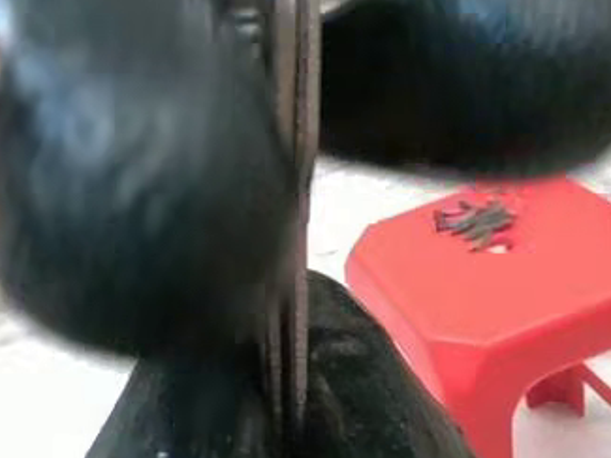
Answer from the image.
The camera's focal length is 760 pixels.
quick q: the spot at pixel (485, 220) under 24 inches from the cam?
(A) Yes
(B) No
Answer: (B) No
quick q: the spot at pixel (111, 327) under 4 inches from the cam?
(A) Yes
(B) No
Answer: (A) Yes
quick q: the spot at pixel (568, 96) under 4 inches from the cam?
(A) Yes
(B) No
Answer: (A) Yes
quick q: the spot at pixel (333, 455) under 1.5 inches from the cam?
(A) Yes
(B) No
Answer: (B) No
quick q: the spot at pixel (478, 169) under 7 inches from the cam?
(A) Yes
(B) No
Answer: (A) Yes
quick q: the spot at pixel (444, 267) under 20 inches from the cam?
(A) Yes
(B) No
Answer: (B) No
